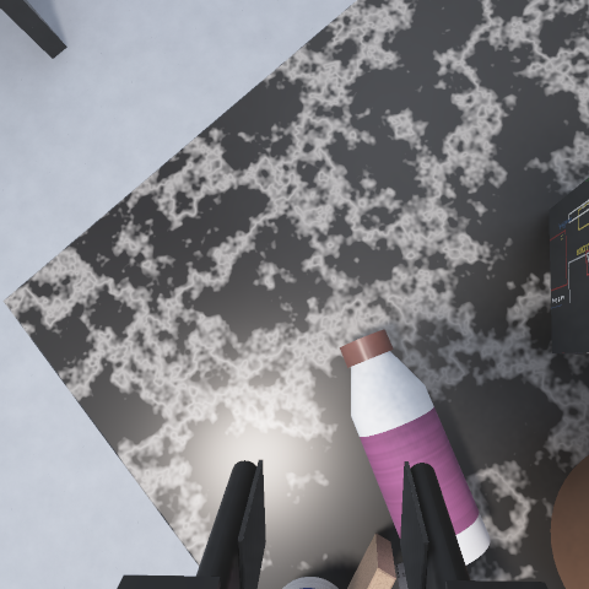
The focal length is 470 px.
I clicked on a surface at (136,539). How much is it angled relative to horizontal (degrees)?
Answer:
0°
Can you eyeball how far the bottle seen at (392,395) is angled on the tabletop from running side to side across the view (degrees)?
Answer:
69°
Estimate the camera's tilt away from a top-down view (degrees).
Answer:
12°
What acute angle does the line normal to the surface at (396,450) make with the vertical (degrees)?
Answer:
16°
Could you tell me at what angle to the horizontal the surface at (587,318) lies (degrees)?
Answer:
90°
